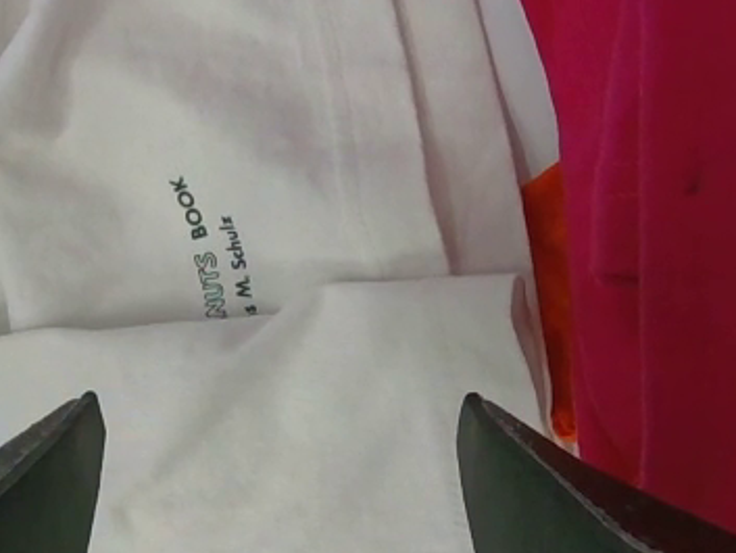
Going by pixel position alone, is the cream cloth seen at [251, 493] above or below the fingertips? below
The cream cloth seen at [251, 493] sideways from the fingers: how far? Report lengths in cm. left by 0.9
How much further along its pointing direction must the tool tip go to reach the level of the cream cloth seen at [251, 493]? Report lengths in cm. 3.6
